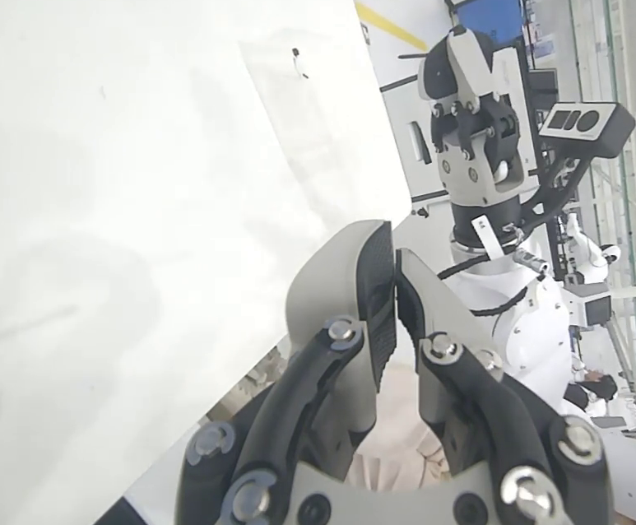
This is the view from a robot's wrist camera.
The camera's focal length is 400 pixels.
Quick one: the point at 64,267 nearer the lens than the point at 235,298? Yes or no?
yes
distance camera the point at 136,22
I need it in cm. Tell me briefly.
Its depth is about 23.5 centimetres.
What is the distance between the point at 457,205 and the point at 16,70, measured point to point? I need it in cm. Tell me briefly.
approx 26.1 centimetres
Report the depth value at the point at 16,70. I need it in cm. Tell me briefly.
18.5 centimetres or so.
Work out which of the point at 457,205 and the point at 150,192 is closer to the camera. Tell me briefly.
That's the point at 150,192.
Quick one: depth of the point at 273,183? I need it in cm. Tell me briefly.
Estimated at 31.1 centimetres.
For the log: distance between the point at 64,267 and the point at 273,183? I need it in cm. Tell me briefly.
I'd say 15.8 centimetres.
